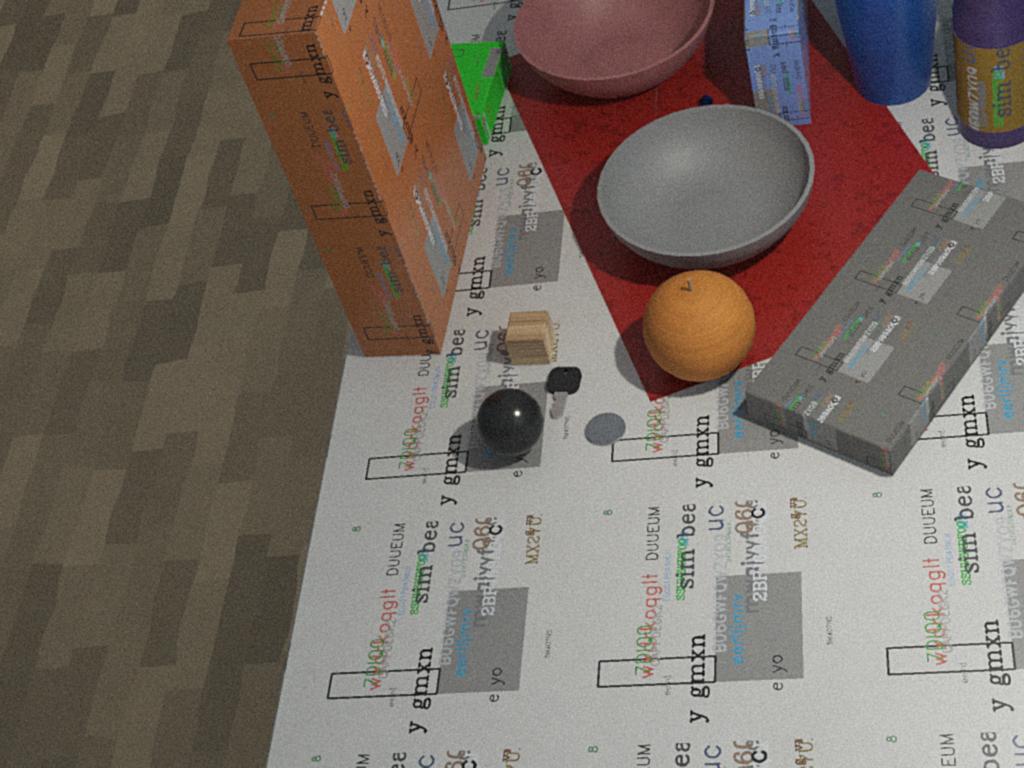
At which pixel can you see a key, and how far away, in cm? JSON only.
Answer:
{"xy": [563, 386], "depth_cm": 113.6}

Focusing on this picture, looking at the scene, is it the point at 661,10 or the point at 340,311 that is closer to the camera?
the point at 661,10

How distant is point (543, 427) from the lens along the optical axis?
110.1 centimetres

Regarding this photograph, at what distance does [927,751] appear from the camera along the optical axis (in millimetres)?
918

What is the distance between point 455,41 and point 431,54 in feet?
0.75

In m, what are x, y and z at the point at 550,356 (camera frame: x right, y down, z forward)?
(0.025, -0.018, 1.155)

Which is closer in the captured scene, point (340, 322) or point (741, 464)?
point (741, 464)

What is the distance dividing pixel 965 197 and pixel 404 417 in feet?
1.28

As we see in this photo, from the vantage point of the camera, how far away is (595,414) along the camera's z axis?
1.12m

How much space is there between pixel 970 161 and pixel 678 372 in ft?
0.89

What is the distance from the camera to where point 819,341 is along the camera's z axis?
3.552 ft

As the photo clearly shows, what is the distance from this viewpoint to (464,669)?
1.02m

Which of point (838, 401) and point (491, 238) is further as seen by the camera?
point (491, 238)

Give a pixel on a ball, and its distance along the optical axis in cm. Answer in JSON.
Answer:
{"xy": [509, 422], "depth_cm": 108.1}

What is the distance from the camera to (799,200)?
1.14 m

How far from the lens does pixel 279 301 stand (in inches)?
101.38

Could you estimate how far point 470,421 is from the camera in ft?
3.74

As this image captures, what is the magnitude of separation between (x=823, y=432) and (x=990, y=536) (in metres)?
0.12

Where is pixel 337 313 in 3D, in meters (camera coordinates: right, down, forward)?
(-0.251, -0.102, 2.531)
